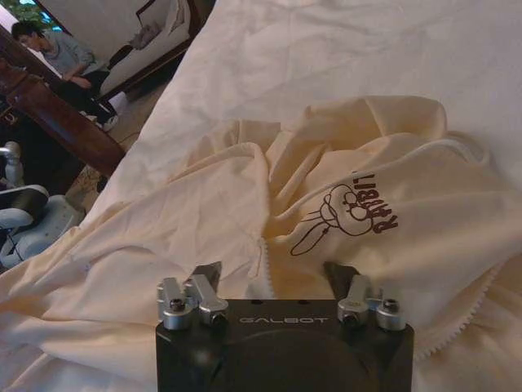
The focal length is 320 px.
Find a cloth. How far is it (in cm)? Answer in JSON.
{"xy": [69, 53], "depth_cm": 321.4}
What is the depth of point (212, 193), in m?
0.325
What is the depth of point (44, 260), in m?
0.415
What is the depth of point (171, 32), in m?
2.928
